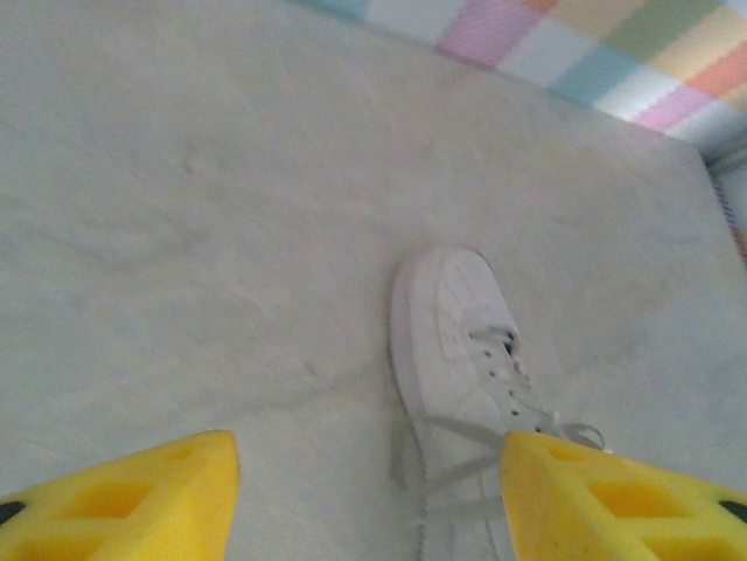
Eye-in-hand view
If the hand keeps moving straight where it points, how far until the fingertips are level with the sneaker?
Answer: 0.157 m or so.
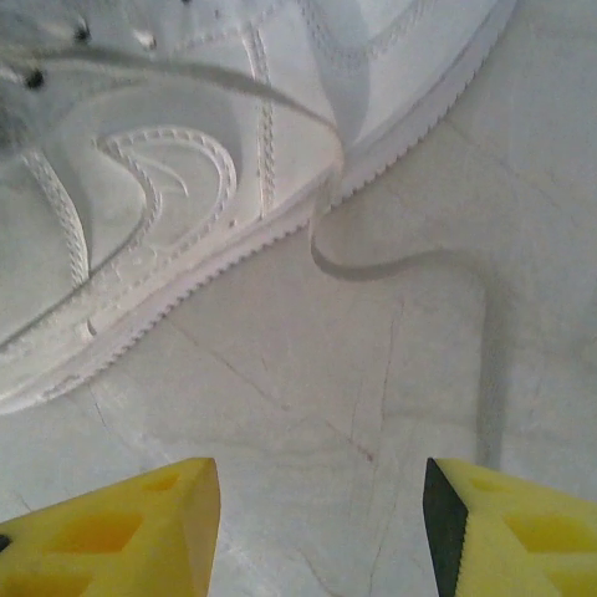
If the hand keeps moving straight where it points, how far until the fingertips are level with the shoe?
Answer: 0.044 m or so.
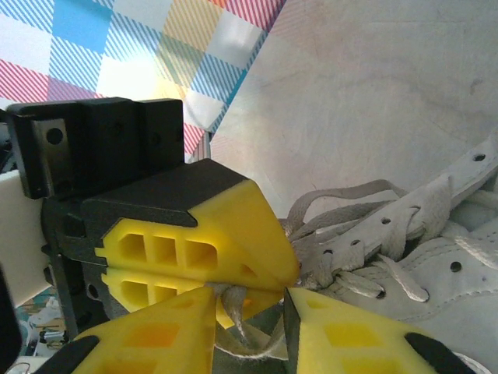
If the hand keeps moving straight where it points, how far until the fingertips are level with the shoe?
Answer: 0.016 m or so.
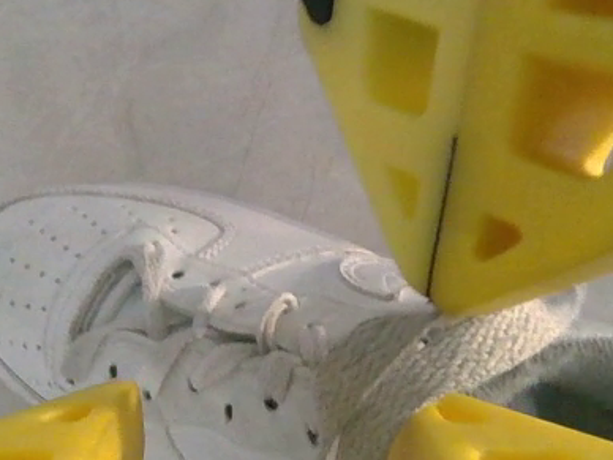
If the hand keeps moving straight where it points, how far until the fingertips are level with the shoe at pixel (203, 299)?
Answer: 0.068 m or so.
